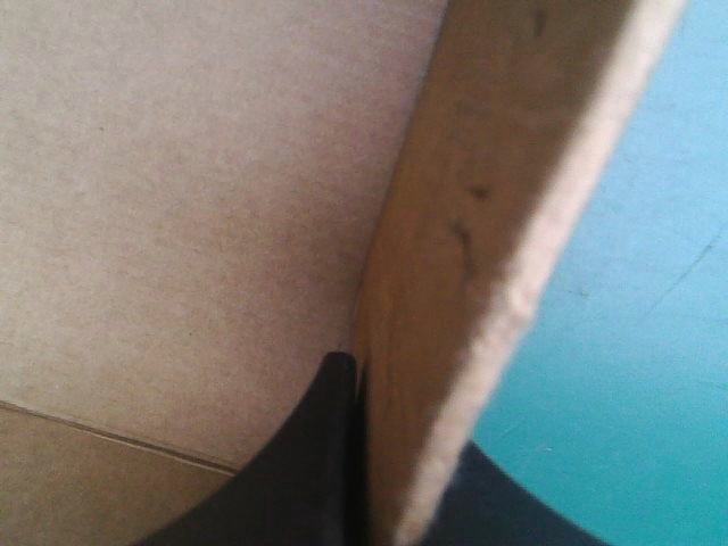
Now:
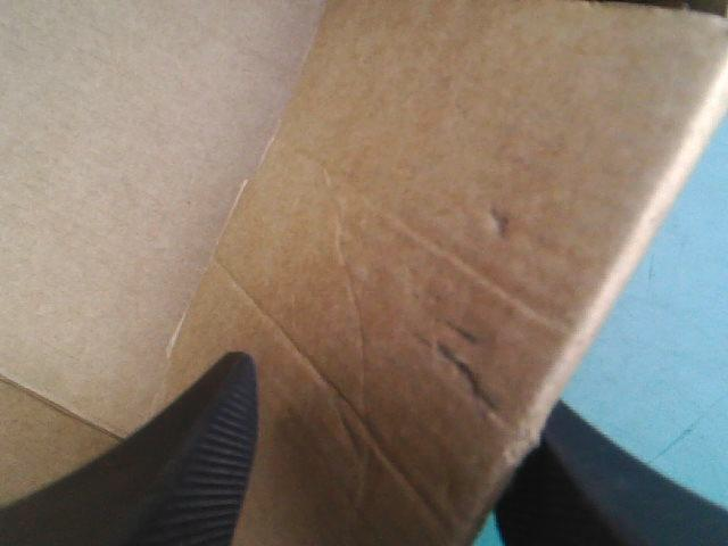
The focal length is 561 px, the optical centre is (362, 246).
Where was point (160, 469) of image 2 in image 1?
on the gripper
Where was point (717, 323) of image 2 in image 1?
out of view
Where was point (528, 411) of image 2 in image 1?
moved
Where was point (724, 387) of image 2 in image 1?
out of view
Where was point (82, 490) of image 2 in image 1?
on the gripper
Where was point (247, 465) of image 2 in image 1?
on the gripper
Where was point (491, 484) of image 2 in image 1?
moved
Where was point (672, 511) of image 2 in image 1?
on the gripper
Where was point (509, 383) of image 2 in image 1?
moved
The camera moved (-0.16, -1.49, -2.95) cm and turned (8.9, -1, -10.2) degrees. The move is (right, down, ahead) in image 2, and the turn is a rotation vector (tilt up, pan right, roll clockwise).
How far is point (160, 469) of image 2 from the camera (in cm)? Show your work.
In image 1: it moves with the camera, so can't triangulate
Depth ≈ 7.5 cm
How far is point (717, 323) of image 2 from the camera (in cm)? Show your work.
In image 1: out of view, so can't triangulate
Depth ≈ 18.2 cm
